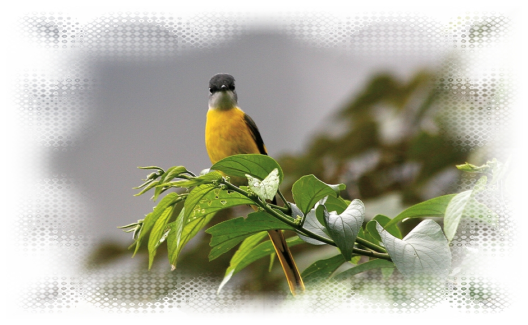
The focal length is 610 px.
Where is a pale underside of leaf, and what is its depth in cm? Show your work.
Pixel: (419, 250)
Opposite edges: (381, 239), (450, 258)
Size in the image = √((450 − 381)² + (258 − 239)²) = 72 px
Real size ≈ 5.2 cm
Depth = focal length × real size / size in the image = 610 × 5.2 / 72 = 44.1 cm
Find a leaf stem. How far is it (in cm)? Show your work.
Pixel: (306, 231)
Opposite edges: (220, 181), (390, 260)
Size in the image = √((390 − 220)² + (260 − 181)²) = 187 px
Real size ≈ 14.0 cm
Depth = focal length × real size / size in the image = 610 × 14.0 / 187 = 45.7 cm
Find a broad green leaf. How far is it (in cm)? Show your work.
Pixel: (240, 231)
Opposite edges: (210, 243), (276, 219)
Size in the image = √((276 − 210)² + (243 − 219)²) = 70 px
Real size ≈ 5.5 cm
Depth = focal length × real size / size in the image = 610 × 5.5 / 70 = 47.9 cm
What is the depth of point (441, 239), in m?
0.449
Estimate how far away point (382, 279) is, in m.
0.494
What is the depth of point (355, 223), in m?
0.437
